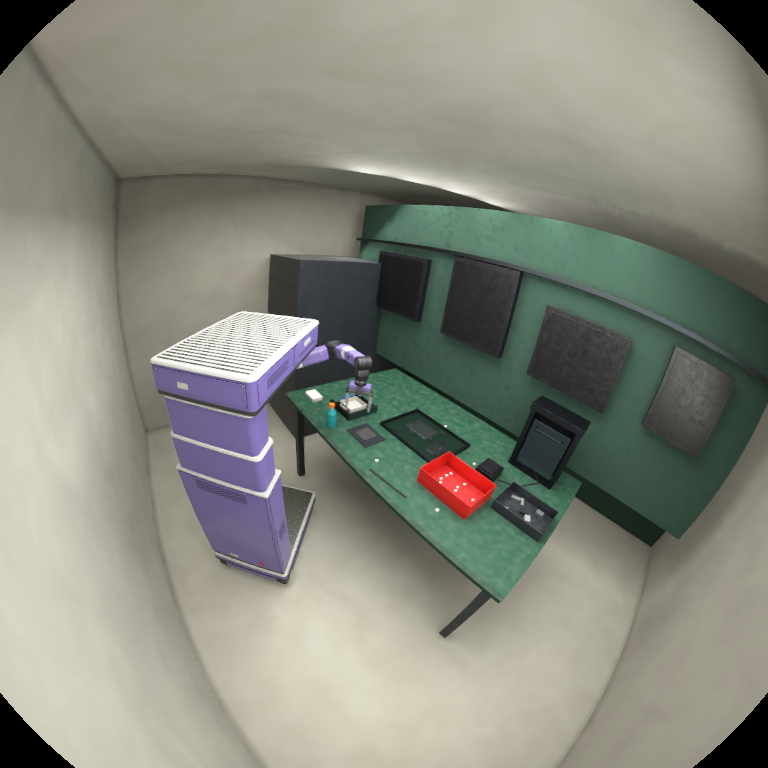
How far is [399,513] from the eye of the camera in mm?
1301

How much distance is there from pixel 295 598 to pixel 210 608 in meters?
0.567

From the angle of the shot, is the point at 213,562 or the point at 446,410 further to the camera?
the point at 446,410

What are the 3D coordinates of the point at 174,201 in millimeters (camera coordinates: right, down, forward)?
(-1841, -1604, 1800)

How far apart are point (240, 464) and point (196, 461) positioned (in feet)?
0.826

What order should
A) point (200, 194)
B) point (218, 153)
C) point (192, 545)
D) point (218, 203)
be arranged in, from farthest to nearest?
1. point (218, 203)
2. point (200, 194)
3. point (192, 545)
4. point (218, 153)

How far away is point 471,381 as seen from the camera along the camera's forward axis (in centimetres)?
226.9

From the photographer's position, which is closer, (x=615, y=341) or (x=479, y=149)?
(x=479, y=149)

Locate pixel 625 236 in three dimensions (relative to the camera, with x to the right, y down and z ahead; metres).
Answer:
(2.010, -1.228, 1.675)

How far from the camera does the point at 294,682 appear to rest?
970 millimetres

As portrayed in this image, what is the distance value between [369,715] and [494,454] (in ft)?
5.862

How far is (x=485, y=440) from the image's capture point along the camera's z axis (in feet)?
6.360

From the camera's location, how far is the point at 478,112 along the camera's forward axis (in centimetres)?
74.3

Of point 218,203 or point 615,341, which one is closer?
point 615,341

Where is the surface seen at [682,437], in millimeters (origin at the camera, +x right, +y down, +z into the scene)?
(1665, 298, 1037)

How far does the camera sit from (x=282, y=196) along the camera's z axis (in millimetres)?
2438

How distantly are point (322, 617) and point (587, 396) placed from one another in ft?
6.877

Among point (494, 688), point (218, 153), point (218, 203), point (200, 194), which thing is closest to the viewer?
point (494, 688)

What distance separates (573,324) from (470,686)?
2242 millimetres

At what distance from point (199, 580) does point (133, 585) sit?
77.9 cm

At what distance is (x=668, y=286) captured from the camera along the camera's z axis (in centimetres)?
103.4

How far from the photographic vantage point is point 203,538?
1683mm

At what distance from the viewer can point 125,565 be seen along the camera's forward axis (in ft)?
2.515
